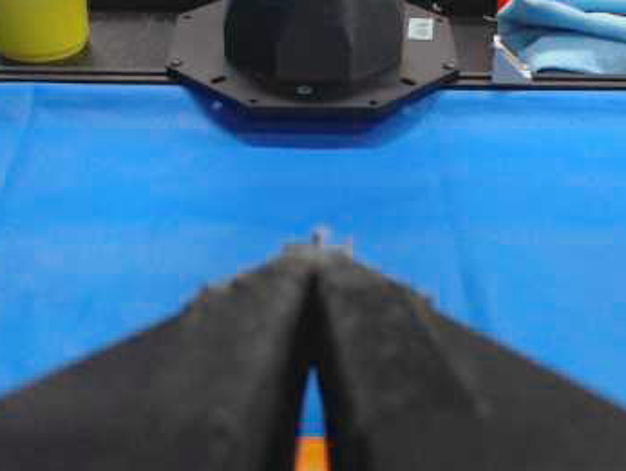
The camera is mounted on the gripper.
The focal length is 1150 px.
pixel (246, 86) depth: 83 centimeters.
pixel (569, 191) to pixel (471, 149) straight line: 8 centimeters.
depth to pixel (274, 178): 76 centimeters.
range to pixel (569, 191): 76 centimeters.
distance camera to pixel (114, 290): 65 centimeters.
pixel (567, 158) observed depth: 79 centimeters.
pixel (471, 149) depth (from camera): 80 centimeters.
